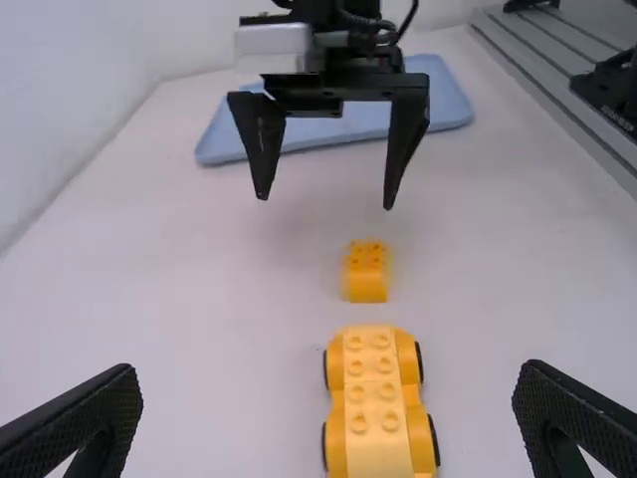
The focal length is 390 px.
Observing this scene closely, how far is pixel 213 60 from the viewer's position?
83.6 cm

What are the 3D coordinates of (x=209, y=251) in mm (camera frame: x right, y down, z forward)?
(-117, 9, 386)

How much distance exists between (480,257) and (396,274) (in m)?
0.070

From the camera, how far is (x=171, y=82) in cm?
85.7

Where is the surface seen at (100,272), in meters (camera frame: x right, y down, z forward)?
(-0.231, 0.030, 0.392)

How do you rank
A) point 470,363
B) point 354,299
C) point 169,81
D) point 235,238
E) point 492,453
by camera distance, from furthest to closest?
point 169,81 > point 235,238 > point 354,299 > point 470,363 > point 492,453

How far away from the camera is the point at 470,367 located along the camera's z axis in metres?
0.252

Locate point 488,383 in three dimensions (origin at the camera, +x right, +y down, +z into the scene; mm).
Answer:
(101, 88, 242)

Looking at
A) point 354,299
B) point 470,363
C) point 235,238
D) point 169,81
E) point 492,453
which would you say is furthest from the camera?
point 169,81

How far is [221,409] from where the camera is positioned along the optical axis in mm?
259

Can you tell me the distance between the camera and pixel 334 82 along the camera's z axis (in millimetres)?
253

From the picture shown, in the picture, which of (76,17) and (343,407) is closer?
(343,407)

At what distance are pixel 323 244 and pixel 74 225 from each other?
1.063 feet

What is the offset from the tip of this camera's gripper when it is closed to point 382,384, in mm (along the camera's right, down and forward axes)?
(30, 43, 115)

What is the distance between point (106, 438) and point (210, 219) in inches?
14.21

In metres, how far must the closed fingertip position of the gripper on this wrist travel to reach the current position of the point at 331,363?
0.144

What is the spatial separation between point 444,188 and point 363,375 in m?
0.243

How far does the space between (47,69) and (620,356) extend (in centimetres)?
76.8

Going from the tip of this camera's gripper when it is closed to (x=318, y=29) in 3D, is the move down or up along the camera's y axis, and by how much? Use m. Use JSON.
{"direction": "up", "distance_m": 0.147}

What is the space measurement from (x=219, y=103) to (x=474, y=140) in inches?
18.15

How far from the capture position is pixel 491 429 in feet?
0.728

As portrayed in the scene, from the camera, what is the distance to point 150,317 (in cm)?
33.4

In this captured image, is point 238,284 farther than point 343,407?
Yes

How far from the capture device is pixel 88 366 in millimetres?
305

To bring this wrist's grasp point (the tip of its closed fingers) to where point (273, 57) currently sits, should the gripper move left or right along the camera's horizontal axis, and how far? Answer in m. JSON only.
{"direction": "left", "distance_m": 0.028}

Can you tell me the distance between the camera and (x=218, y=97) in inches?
28.55

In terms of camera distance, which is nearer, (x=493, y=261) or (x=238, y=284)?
(x=493, y=261)
